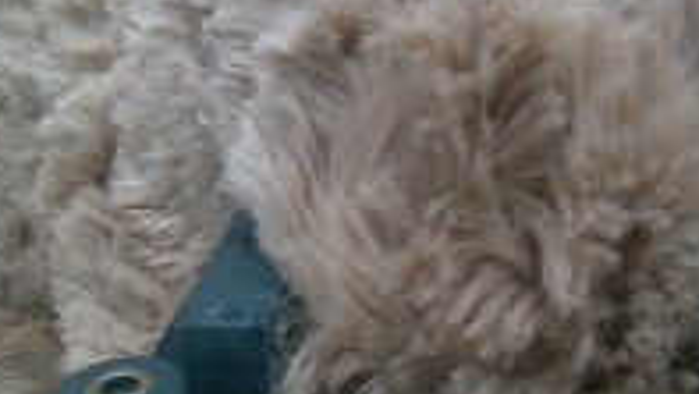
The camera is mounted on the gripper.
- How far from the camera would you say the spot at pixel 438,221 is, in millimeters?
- Around 74 millimeters
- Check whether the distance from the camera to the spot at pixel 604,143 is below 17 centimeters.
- Yep
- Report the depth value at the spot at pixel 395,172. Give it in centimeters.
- Around 8 centimeters
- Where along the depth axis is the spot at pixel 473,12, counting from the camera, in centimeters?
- Around 7 centimeters
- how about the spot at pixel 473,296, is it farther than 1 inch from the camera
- Yep
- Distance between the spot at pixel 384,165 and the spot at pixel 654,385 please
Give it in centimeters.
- Around 4 centimeters
